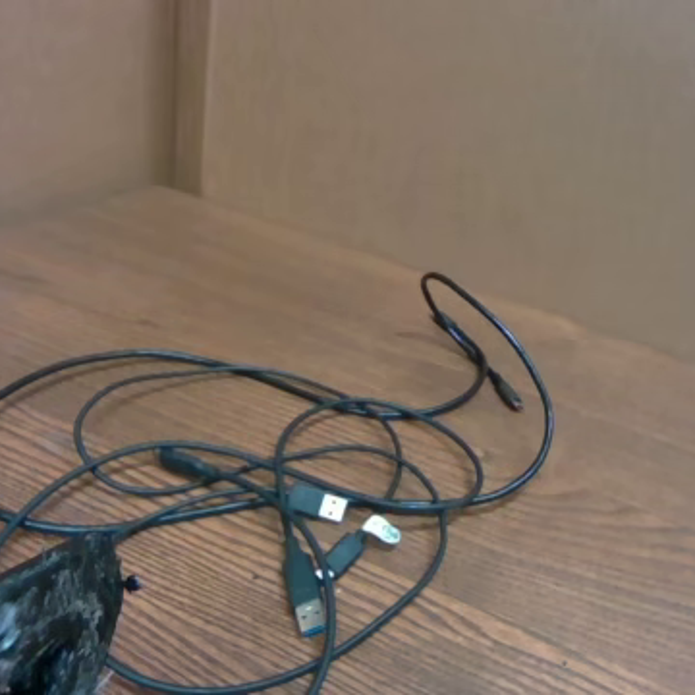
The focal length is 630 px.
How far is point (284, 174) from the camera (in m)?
0.677
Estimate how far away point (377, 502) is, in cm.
34.2
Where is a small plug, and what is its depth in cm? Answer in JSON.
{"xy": [309, 500], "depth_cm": 33.2}
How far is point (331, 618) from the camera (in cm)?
27.4
